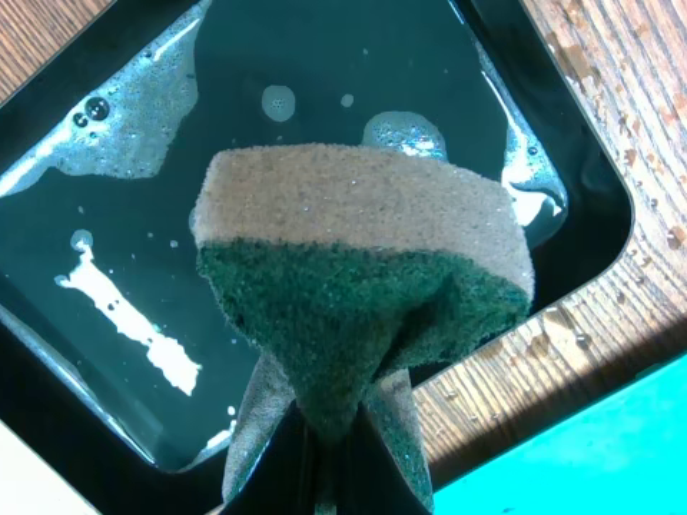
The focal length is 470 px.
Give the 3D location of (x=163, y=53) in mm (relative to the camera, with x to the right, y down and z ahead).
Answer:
(-76, -86, 192)

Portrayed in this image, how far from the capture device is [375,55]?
19.5cm

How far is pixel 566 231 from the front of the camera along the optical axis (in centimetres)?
21.1

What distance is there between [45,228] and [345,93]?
5.98 inches

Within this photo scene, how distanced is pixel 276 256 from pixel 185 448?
0.738 feet

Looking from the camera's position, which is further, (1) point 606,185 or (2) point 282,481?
(1) point 606,185

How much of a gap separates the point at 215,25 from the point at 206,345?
5.80 inches

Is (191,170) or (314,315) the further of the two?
(191,170)

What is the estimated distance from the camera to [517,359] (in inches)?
9.57

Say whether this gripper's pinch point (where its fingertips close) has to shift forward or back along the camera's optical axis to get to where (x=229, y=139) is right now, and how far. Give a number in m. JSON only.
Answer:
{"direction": "forward", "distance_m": 0.108}

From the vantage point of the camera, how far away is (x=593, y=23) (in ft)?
0.65

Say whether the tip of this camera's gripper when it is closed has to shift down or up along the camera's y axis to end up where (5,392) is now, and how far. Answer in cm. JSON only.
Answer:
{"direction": "down", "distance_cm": 2.9}

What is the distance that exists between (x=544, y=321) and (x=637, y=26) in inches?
5.38

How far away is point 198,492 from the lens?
0.23 metres

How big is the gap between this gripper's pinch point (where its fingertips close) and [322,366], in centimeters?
3.2

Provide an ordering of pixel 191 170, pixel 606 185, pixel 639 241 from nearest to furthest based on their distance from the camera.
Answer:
1. pixel 606 185
2. pixel 191 170
3. pixel 639 241

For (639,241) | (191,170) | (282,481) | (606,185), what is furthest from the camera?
(639,241)

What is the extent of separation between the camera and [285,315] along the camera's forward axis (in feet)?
0.22

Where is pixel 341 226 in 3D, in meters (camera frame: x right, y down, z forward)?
(0.000, -0.004, 0.061)

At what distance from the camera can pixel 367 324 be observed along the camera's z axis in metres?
0.07

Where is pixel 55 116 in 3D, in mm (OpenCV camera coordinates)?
(-124, -61, 193)

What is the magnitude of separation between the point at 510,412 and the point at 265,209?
23.3 cm

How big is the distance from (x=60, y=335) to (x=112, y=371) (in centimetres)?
3.1

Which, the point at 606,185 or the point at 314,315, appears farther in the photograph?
the point at 606,185

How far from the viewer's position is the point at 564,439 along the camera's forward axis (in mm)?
254

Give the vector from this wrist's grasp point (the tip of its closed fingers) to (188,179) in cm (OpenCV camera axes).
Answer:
(-6.5, -6.9, 11.2)

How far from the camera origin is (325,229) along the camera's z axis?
61 millimetres
